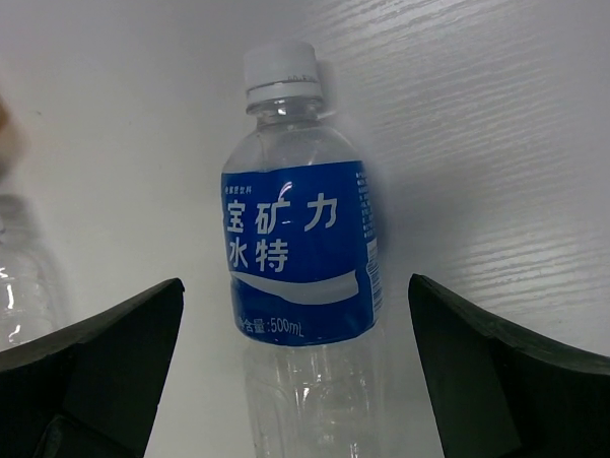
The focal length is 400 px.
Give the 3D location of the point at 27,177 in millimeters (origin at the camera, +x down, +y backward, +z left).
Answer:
(-31, -243, 168)

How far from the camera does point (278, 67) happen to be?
0.488ft

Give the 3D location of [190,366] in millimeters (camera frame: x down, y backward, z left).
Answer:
(87, -253, 72)

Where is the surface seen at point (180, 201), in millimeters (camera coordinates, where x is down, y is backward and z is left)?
(-15, -219, 68)

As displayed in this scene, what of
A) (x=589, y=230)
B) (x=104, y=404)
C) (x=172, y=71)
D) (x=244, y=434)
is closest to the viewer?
(x=104, y=404)

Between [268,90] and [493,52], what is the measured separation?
0.092 meters

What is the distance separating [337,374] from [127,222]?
148 mm

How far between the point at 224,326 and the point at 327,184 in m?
0.130

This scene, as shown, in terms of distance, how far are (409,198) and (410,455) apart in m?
0.151

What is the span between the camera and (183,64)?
19.6cm

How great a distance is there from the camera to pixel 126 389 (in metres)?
0.103

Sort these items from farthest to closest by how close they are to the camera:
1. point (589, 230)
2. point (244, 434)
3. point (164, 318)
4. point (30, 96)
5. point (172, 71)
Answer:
point (244, 434)
point (30, 96)
point (172, 71)
point (589, 230)
point (164, 318)

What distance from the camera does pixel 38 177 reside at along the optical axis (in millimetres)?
241

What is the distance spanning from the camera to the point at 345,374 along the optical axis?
223 millimetres

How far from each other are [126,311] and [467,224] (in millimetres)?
145

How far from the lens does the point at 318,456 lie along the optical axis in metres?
0.247

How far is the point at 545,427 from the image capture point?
0.063 metres

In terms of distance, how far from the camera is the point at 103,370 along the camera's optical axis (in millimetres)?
91

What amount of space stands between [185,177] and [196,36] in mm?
69

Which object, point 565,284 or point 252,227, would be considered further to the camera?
point 565,284

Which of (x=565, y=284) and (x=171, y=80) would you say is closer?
(x=565, y=284)

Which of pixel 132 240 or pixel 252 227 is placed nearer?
pixel 252 227

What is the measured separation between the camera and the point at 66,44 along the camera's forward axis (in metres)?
0.210
